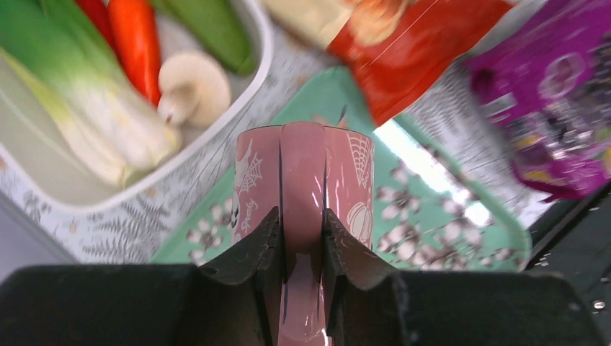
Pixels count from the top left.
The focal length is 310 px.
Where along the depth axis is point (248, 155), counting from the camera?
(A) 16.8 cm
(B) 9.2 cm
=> A
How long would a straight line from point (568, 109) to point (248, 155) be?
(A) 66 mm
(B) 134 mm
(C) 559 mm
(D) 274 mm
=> D
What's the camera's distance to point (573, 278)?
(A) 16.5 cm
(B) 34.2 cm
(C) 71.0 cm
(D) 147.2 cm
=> B
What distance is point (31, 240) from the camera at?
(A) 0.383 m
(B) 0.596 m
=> A
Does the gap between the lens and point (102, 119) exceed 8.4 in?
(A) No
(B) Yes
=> B
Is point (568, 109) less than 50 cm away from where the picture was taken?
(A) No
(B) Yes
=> B
